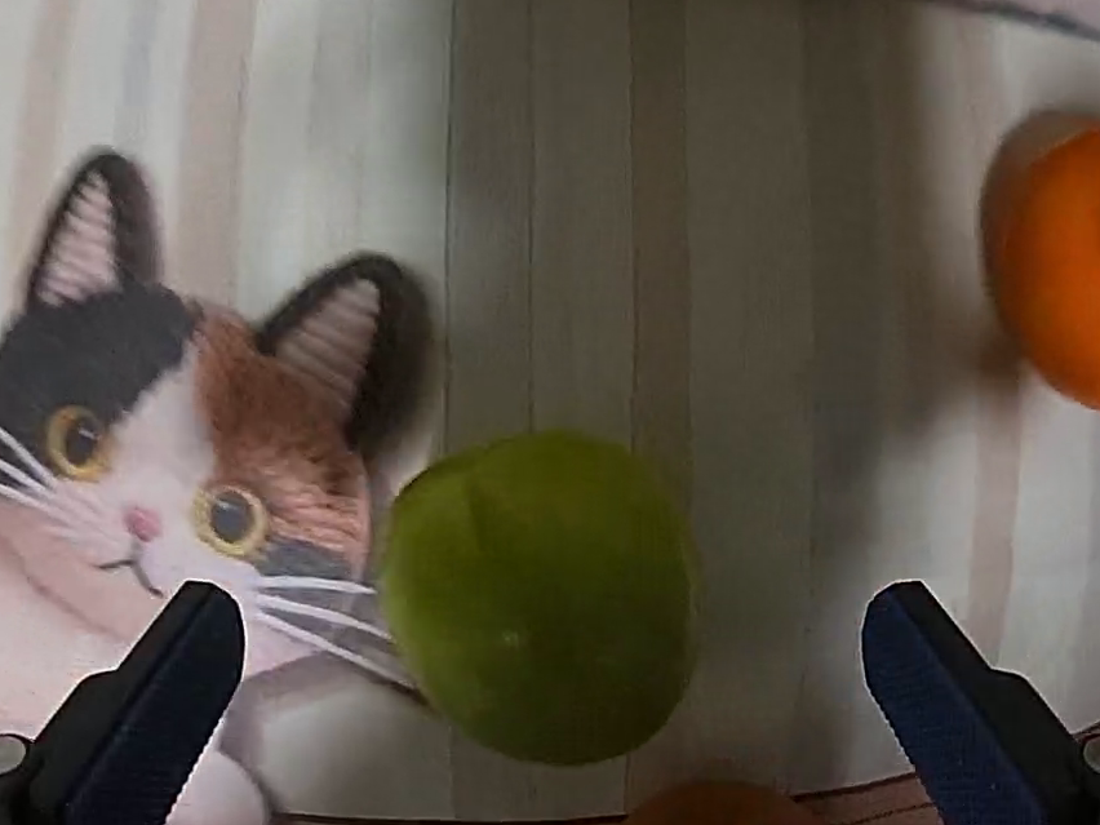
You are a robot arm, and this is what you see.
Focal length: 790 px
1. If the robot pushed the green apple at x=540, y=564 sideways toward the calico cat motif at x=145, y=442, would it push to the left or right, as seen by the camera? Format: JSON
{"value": "left"}
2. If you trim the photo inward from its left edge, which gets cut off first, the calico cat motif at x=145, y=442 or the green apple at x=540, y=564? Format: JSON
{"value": "the calico cat motif"}
